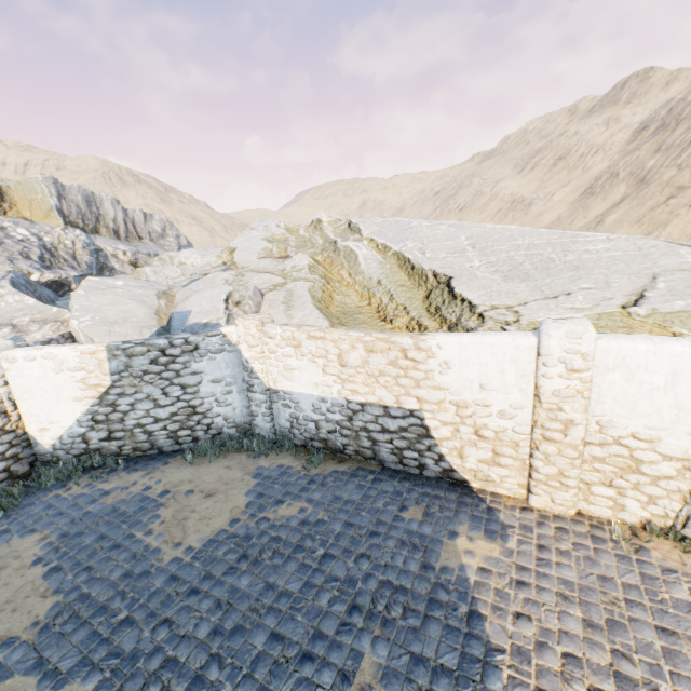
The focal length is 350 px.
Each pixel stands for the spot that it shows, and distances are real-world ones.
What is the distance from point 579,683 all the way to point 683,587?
7.12ft

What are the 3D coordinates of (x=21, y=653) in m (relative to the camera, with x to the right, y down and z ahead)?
(-4.16, 3.95, 4.43)

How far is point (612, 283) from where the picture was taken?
7926mm

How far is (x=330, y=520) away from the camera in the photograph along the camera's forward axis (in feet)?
20.2

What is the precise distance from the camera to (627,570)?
481 centimetres

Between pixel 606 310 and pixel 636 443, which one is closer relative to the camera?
pixel 636 443

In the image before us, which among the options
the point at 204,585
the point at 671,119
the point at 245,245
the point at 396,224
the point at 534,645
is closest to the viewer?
the point at 534,645

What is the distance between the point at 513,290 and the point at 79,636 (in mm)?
10216

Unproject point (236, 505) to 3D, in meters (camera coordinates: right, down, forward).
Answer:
(-2.11, 3.12, 6.72)

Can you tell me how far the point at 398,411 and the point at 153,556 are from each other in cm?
493

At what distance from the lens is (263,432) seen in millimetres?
8688

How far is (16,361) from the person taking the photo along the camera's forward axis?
307 inches

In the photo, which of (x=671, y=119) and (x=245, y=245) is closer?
(x=245, y=245)

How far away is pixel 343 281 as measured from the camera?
1278 cm

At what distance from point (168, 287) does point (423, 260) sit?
9.24 meters

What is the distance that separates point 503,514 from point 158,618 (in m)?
5.49

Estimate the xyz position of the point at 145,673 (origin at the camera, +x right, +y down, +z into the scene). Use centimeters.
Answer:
(-238, 389, 410)

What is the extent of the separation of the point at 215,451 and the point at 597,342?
8.05m

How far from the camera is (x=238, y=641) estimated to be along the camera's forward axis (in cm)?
435

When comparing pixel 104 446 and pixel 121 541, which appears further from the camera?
pixel 104 446

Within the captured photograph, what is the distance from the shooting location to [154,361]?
8281 mm

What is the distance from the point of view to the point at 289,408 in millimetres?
8383

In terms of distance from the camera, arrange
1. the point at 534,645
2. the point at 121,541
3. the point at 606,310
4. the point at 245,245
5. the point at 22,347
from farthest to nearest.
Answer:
the point at 245,245, the point at 22,347, the point at 606,310, the point at 121,541, the point at 534,645
